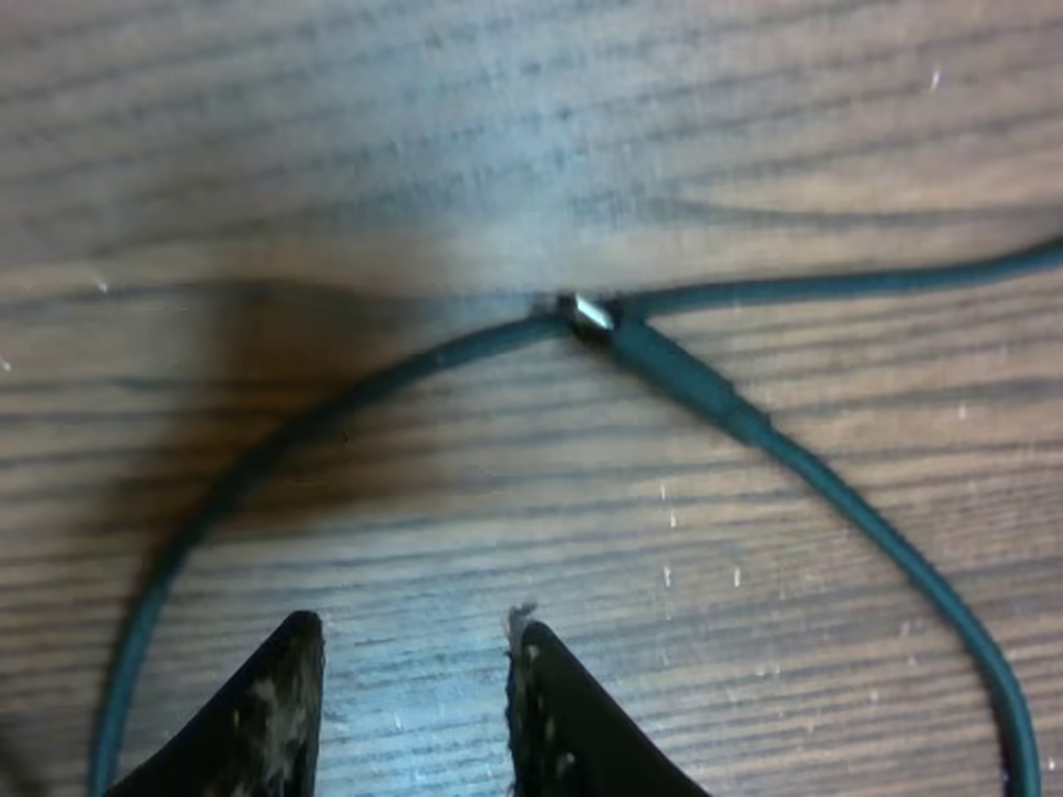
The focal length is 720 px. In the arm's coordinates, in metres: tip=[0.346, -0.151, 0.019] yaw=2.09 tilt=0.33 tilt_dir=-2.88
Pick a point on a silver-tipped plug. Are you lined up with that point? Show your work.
Silver-tipped plug: pixel (596, 315)
Where the gripper would land: (408, 578)
Error right in the picture ≈ 0.030 m
Error up in the picture ≈ 0.044 m
Picture right, in the arm's axes = (cos(yaw), sin(yaw)) = (cos(2.09), sin(2.09)) = (-0.496, 0.868)
Picture up, in the arm's axes = (-sin(yaw), cos(yaw)) = (-0.868, -0.496)
Move = error right × picture right + error up × picture up = 0.030 × (-0.496, 0.868) + 0.044 × (-0.868, -0.496) = (-0.053, 0.004) m
Goal = tip + move = (0.346, -0.151) + (-0.053, 0.004) = (0.293, -0.147) m
Distance to move = √((-0.053)² + 0.004²) = 0.053 m
Lined up (within 0.02 m)? 0.053 ≥ 0.02, so no
